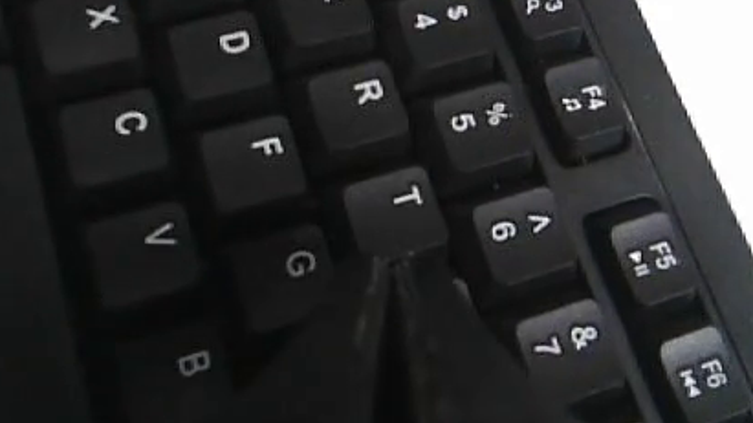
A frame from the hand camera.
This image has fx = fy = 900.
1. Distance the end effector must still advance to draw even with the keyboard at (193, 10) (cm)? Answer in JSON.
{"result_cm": 4.6}
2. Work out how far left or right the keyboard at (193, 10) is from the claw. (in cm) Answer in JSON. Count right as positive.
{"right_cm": -3.2}
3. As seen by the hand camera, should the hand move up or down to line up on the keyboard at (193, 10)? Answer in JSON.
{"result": "up"}
